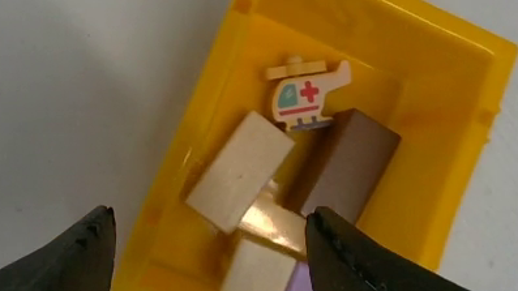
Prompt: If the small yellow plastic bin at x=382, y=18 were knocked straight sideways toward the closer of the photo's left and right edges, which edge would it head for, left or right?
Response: Right

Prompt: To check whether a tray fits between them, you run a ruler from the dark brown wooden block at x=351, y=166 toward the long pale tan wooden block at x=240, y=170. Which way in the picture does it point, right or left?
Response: Left

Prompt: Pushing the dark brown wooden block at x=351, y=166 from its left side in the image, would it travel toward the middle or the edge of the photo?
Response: The edge

